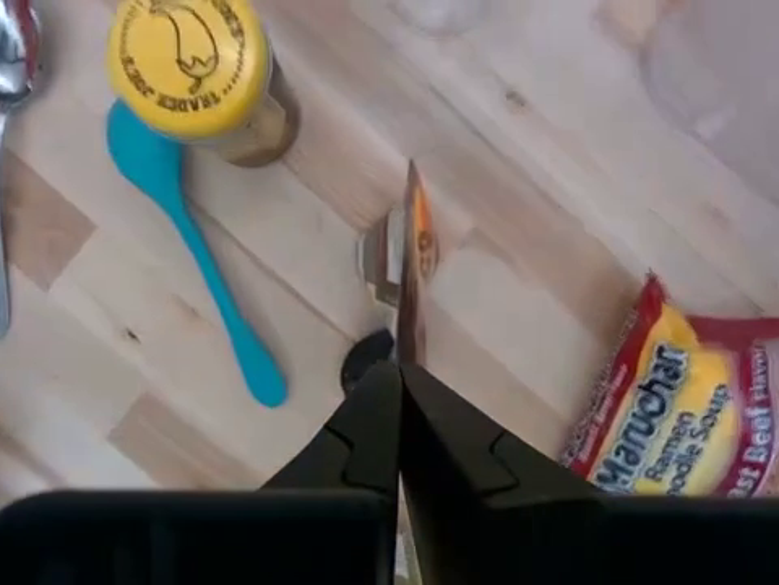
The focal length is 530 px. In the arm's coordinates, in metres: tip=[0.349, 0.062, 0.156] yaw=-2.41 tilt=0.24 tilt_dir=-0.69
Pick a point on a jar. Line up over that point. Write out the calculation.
Jar: at (197, 78)
Going straight down, the gripper lands at: (384, 296)
Gap right in the picture: about -0.060 m
Gap up in the picture: about 0.078 m
Picture right, in the arm's axes = (cos(yaw), sin(yaw)) = (cos(-2.41), sin(-2.41)) = (-0.744, -0.668)
Picture up, in the arm's axes = (-sin(yaw), cos(yaw)) = (0.668, -0.744)
Move = gap right * picture right + gap up * picture up = -0.060 * (-0.744, -0.668) + 0.078 * (0.668, -0.744) = (0.097, -0.018) m
Goal = tip + move = (0.349, 0.062) + (0.097, -0.018) = (0.446, 0.044) m
Length of the move = sqrt(0.097^2 + (-0.018)^2) = 0.099 m
Lined up already (within 0.02 m)? 0.099 >= 0.02, so no
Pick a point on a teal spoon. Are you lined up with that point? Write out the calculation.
Teal spoon: at (143, 151)
Going straight down, the gripper lands at: (384, 296)
Gap right in the picture: about -0.118 m
Gap up in the picture: about 0.070 m
Picture right, in the arm's axes = (cos(yaw), sin(yaw)) = (cos(-2.41), sin(-2.41)) = (-0.744, -0.668)
Picture up, in the arm's axes = (-sin(yaw), cos(yaw)) = (0.668, -0.744)
Move = gap right * picture right + gap up * picture up = -0.118 * (-0.744, -0.668) + 0.070 * (0.668, -0.744) = (0.135, 0.027) m
Goal = tip + move = (0.349, 0.062) + (0.135, 0.027) = (0.484, 0.089) m
Length of the move = sqrt(0.135^2 + 0.027^2) = 0.138 m
Lined up (within 0.02 m)? 0.138 >= 0.02, so no
